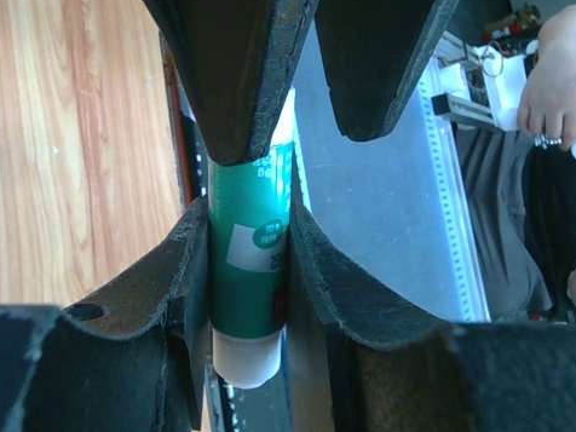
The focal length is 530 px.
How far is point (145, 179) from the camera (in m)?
0.32
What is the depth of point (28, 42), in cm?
27.3
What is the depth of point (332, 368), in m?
0.06
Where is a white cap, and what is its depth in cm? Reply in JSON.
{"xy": [247, 357], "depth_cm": 12.6}
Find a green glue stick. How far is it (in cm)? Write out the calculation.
Position in the image: (247, 188)
Endpoints: (209, 236), (286, 239)
Size in pixels = √((286 - 209)² + (239 - 236)²) = 77 px
Actual size ≈ 1.8 cm
Depth = focal length · actual size / size in pixels = 530 · 1.8 / 77 = 12.4 cm
